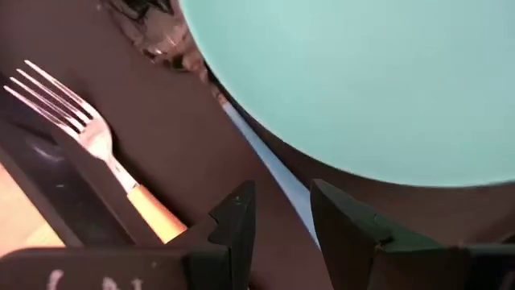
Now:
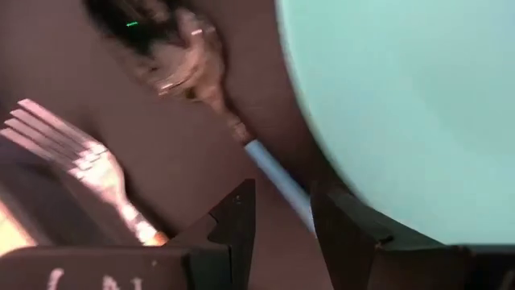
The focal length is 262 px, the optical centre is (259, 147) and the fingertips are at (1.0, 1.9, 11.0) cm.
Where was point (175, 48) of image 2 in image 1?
[167, 16]
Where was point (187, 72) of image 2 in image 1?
[177, 40]
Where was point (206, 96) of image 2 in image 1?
[193, 67]
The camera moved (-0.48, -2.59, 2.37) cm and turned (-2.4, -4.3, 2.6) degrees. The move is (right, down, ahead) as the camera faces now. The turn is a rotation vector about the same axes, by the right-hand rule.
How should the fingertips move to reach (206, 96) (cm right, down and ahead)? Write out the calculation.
Same point in image 1: (193, 67)
Lens distortion: small
Without the rotation = (193, 67) rotated by (2.4, 4.3, -2.6) degrees = (209, 59)
Shift in y = 59 - 96 = -37 px
Pixels from centre = 59 - 147 = -88 px
Depth = (focal length * move down - pixels from centre * move ahead) / shift = (262 * (-2.59) - (-88) * 2.37) / (-37) = (-678.58 - (-208.56)) / (-37) = -470.02 / (-37) = 12.7 cm
Right of the camera = (x - centre x) * depth / focal length = (206 - 259) * 12.7 / 262 = -2.6 cm
Down from the camera = (y - centre y) * depth / focal length = (96 - 147) * 12.7 / 262 = -2.5 cm
From the fingertips = (right, down, depth) - fingertips = (-2.6, -2.5, 12.7) - (1.0, 1.9, 11.0) = (-3.6, -4.4, 1.7) cm
Between the fingers? no
